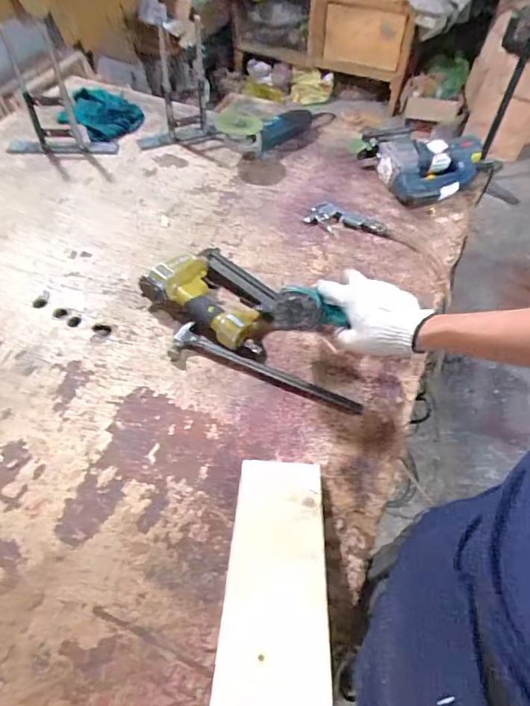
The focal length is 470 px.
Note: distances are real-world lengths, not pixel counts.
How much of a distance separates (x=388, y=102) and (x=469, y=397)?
174.5 centimetres

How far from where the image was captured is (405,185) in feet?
3.029

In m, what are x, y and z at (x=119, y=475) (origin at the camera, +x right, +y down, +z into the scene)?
(-0.187, 0.158, 0.610)

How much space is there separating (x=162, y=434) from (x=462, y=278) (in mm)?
1442

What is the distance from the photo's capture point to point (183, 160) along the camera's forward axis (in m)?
1.043

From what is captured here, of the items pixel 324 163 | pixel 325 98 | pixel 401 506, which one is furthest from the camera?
pixel 325 98

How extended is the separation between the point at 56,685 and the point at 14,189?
34.54 inches

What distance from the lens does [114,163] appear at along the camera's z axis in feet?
3.382

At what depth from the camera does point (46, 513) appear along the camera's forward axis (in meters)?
0.574

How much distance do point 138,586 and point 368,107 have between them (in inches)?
104.66

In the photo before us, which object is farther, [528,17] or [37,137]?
[528,17]

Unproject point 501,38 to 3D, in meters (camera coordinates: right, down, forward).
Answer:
(0.882, -1.175, 1.770)

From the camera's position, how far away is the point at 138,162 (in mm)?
1036

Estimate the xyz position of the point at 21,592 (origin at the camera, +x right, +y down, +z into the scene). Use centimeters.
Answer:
(-26.8, 26.4, 52.2)

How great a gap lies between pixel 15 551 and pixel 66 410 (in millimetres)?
189

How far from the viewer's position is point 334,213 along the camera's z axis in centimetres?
90.2

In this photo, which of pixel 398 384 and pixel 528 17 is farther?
pixel 528 17

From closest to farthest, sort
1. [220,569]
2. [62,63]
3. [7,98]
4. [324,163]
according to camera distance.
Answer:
[220,569] → [324,163] → [7,98] → [62,63]

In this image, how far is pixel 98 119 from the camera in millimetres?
1123

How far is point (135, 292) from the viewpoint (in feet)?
2.621

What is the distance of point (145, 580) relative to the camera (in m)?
0.536

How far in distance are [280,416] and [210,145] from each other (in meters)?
0.692
